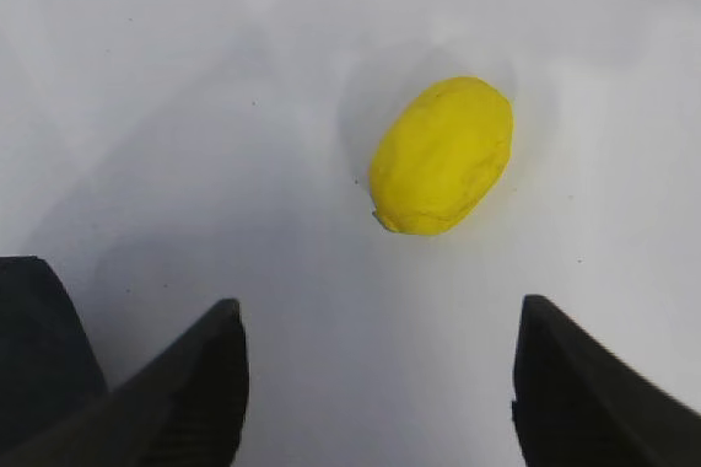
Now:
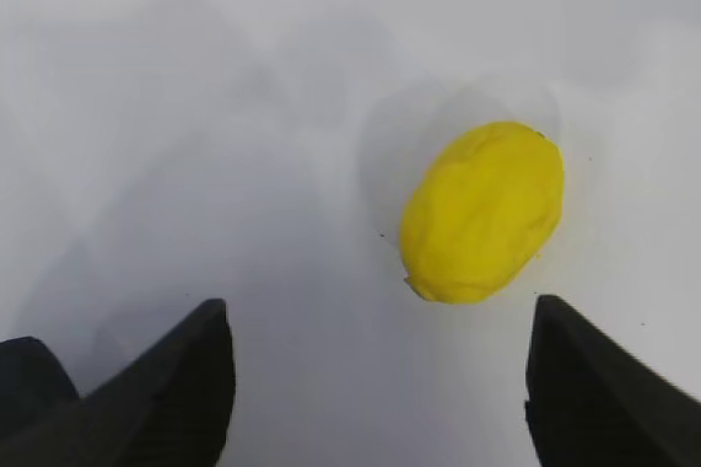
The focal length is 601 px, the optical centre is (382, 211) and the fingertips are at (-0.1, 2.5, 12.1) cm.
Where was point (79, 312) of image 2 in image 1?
[82, 242]
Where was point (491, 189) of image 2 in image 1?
[448, 130]
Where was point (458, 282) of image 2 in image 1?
[417, 211]
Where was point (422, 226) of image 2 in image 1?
[388, 162]
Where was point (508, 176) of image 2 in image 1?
[464, 119]
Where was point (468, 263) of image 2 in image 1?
[425, 194]
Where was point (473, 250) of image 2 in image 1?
[432, 180]
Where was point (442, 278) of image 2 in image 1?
[403, 207]
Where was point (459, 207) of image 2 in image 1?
[422, 144]
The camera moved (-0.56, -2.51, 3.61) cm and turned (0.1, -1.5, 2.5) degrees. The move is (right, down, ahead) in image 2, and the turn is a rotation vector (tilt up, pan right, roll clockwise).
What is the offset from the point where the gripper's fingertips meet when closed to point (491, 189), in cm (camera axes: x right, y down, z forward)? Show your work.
Match in image 1: (448, 130)
Lens distortion: small
With the camera's turn undone = (448, 130) rotated by (-0.1, 1.5, -2.5) degrees = (460, 128)
Parallax in y = 128 - 189 = -61 px
Pixels from centre = 128 - 211 = -83 px
Depth = (focal length * move down - pixels from centre * move ahead) / parallax = (601 * (-2.51) - (-83) * 3.61) / (-61) = (-1508.51 - (-299.63)) / (-61) = -1208.88 / (-61) = 19.8 cm
Right of the camera = (x - centre x) * depth / focal length = (491 - 382) * 19.8 / 601 = 3.6 cm
Down from the camera = (y - centre y) * depth / focal length = (189 - 211) * 19.8 / 601 = -0.7 cm
Offset = (right, down, depth) - fingertips = (3.6, -0.7, 19.8) - (-0.1, 2.5, 12.1) = (3.7, -3.2, 7.7) cm
Between the fingers? no
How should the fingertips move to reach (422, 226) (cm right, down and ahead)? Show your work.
Match in image 1: (388, 162)
Lens distortion: small
With the camera's turn undone = (388, 162) rotated by (-0.1, 1.5, -2.5) degrees = (402, 162)
Parallax in y = 162 - 226 = -64 px
Pixels from centre = 162 - 211 = -49 px
Depth = (focal length * move down - pixels from centre * move ahead) / parallax = (601 * (-2.51) - (-49) * 3.61) / (-64) = (-1508.51 - (-176.89)) / (-64) = -1331.62 / (-64) = 20.8 cm
Right of the camera = (x - centre x) * depth / focal length = (422 - 382) * 20.8 / 601 = 1.4 cm
Down from the camera = (y - centre y) * depth / focal length = (226 - 211) * 20.8 / 601 = 0.5 cm
Offset = (right, down, depth) - fingertips = (1.4, 0.5, 20.8) - (-0.1, 2.5, 12.1) = (1.5, -2.0, 8.7) cm
Between the fingers? no
